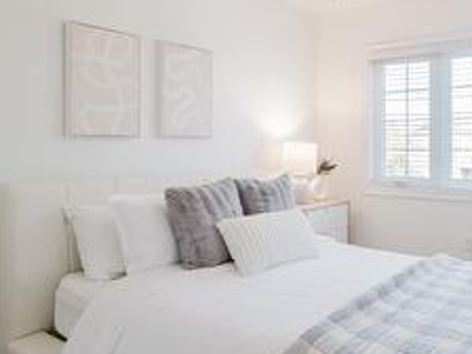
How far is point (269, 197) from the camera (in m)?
2.809
